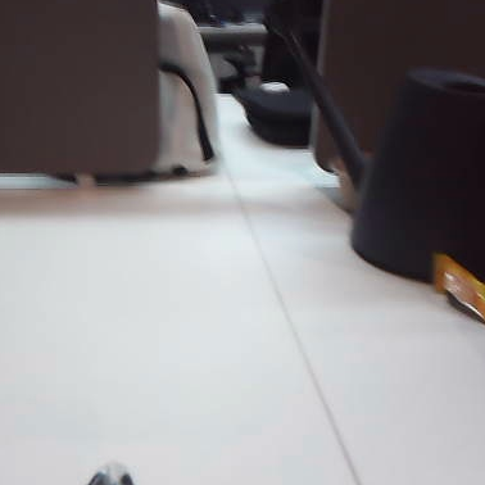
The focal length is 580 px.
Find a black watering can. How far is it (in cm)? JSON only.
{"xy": [434, 182], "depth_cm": 50.7}
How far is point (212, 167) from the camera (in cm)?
86.2
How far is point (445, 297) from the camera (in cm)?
50.7
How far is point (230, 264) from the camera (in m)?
0.563
